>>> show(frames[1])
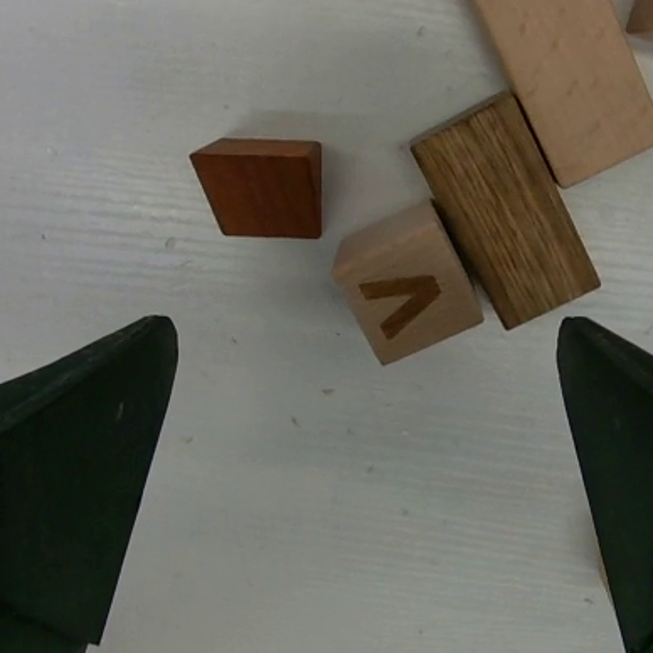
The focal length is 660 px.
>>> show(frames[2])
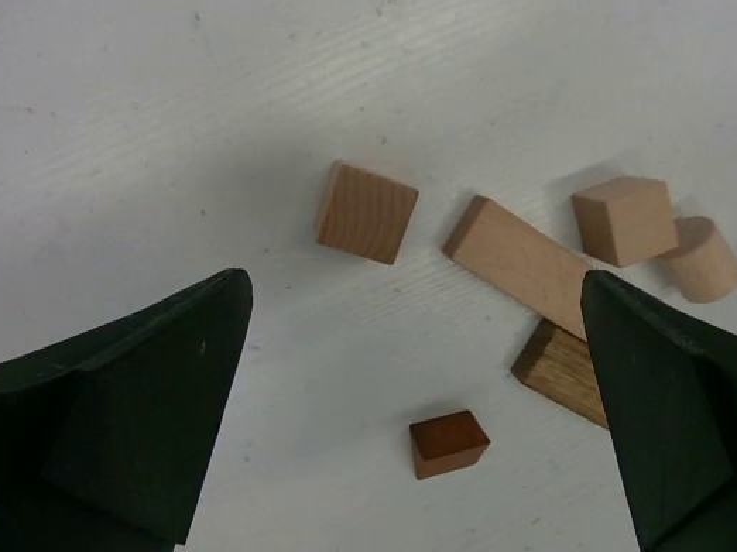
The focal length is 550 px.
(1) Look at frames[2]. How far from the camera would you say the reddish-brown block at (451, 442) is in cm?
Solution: The estimated depth of the reddish-brown block at (451, 442) from the camera is 23.4 centimeters.
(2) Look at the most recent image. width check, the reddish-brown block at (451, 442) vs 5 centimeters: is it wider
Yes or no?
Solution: No.
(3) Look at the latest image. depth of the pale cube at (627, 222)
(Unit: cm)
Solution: The z-distance from the camera to the pale cube at (627, 222) is 22.0 centimeters.
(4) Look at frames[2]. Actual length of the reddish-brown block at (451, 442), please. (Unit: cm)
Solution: In the real world, the longest dimension of the reddish-brown block at (451, 442) is about 3.2 centimeters.
